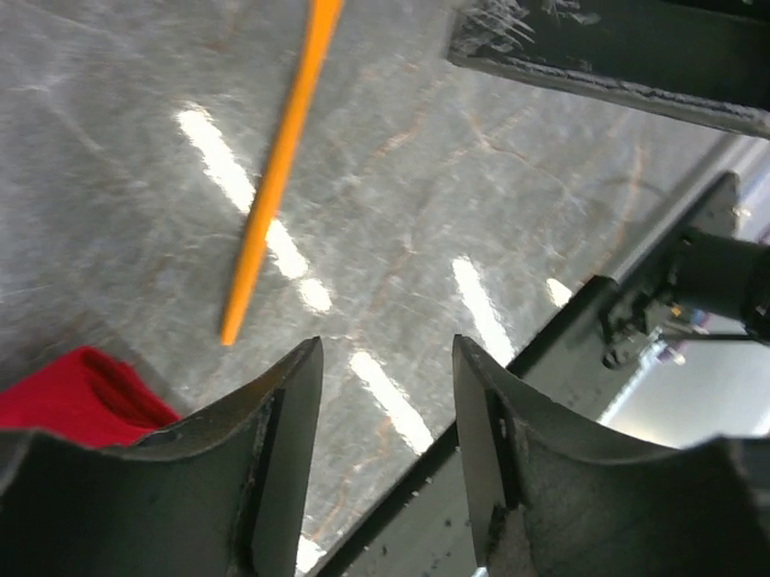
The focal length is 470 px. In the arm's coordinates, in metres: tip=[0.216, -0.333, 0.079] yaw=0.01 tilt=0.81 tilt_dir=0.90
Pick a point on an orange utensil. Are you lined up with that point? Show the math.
Orange utensil: pixel (295, 111)
Where the gripper would land if lowered vertically: (297, 295)
Gap right in the image ~ 0.003 m
Gap up in the image ~ 0.077 m
Image right, in the arm's axes = (cos(yaw), sin(yaw)) = (cos(0.01), sin(0.01)) = (1.000, 0.010)
Image up, in the arm's axes = (-sin(yaw), cos(yaw)) = (-0.010, 1.000)
Move = gap right * image right + gap up * image up = 0.003 * (1.000, 0.010) + 0.077 * (-0.010, 1.000) = (0.002, 0.077) m
Target = tip + move = (0.216, -0.333) + (0.002, 0.077) = (0.218, -0.256) m
Length of the move = sqrt(0.002**2 + 0.077**2) = 0.077 m
Lined up (within 0.02 m)? 0.077 >= 0.02, so no
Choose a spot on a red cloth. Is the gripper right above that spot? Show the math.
Red cloth: pixel (89, 399)
Where the gripper would land if lowered vertically: (297, 295)
Gap right in the image ~ -0.081 m
Gap up in the image ~ -0.009 m
Image right, in the arm's axes = (cos(yaw), sin(yaw)) = (cos(0.01), sin(0.01)) = (1.000, 0.010)
Image up, in the arm's axes = (-sin(yaw), cos(yaw)) = (-0.010, 1.000)
Move = gap right * image right + gap up * image up = -0.081 * (1.000, 0.010) + (-0.009) * (-0.010, 1.000) = (-0.081, -0.010) m
Target = tip + move = (0.216, -0.333) + (-0.081, -0.010) = (0.135, -0.343) m
Length of the move = sqrt((-0.081)**2 + (-0.010)**2) = 0.082 m
Lined up (within 0.02 m)? 0.082 >= 0.02, so no
